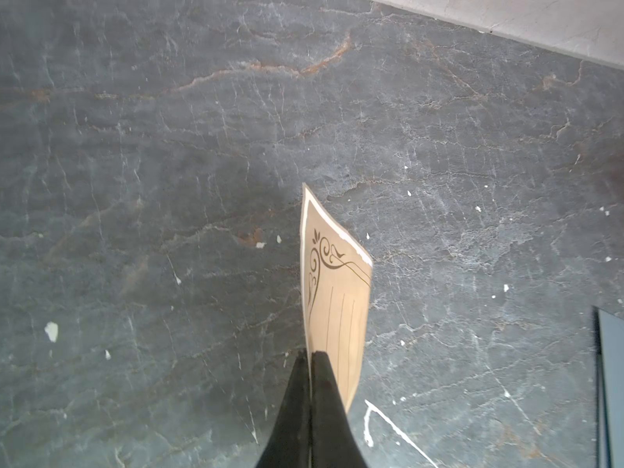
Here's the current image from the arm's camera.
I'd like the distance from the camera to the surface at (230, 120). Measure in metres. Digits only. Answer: 0.208
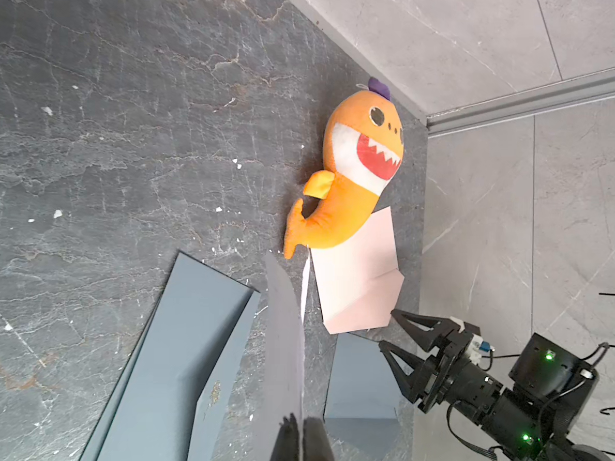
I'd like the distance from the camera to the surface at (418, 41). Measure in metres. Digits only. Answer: 0.561
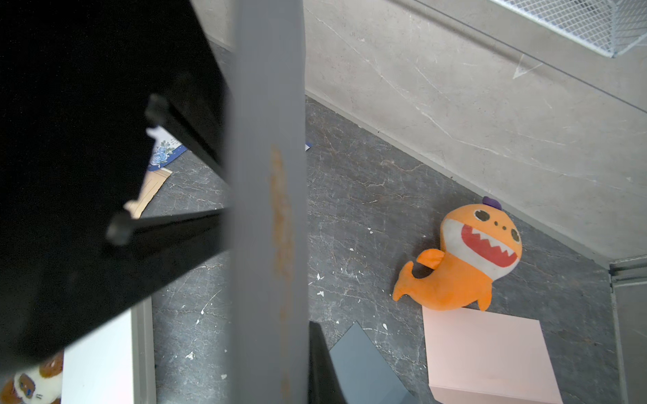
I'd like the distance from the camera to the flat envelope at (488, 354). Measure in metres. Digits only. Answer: 0.384
